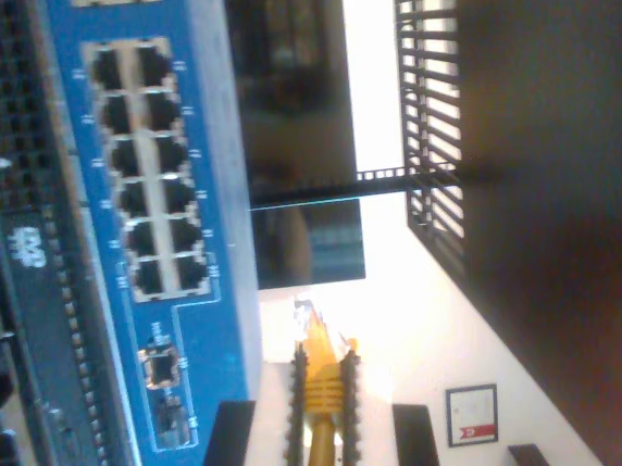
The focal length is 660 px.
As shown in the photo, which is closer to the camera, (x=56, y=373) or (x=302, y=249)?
(x=56, y=373)

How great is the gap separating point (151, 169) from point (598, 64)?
176 millimetres

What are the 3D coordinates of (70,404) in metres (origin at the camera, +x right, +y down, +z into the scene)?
(-0.082, 0.058, 0.230)

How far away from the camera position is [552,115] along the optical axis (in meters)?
0.306

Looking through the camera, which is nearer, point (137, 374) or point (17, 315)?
point (17, 315)

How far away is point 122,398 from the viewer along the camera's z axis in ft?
0.783

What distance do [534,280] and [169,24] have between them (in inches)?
9.28

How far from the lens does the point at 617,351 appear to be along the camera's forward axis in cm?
27.0

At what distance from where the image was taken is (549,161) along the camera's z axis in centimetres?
31.6

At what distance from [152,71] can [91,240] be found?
5.9cm

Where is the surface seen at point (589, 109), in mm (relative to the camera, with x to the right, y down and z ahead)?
(114, -51, 269)

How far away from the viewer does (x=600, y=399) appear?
0.289 meters

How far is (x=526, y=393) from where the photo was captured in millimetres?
3813

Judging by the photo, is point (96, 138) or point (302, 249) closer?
point (96, 138)

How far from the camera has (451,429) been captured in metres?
3.862

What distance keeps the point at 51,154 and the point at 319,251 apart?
101.79 inches

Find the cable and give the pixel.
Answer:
(320, 394)

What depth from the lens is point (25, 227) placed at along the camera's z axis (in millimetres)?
212
